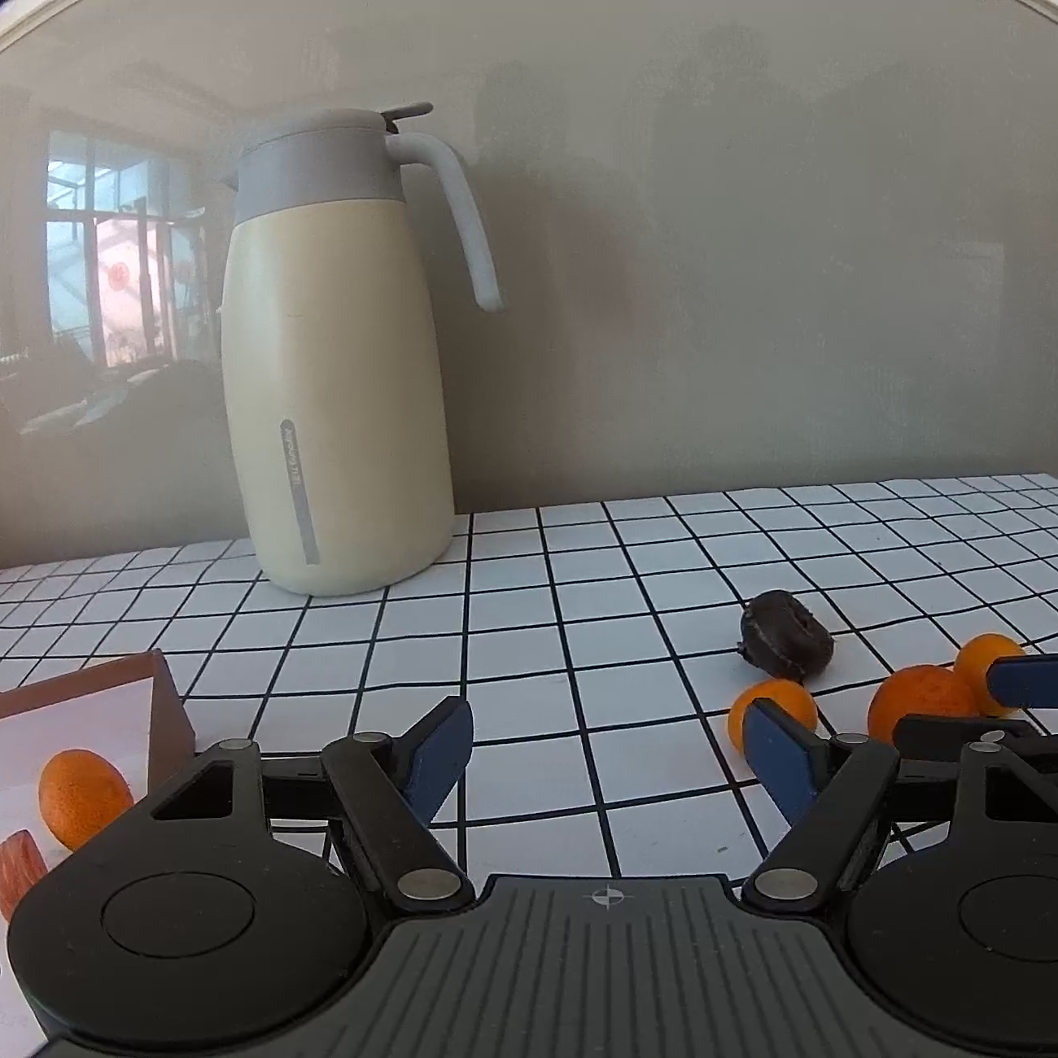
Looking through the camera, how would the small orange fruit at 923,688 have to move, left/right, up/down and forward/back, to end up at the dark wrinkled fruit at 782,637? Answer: 3.9 centimeters to the left, 1.4 centimeters up, 5.0 centimeters forward
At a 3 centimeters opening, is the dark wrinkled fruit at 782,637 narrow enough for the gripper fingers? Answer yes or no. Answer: No
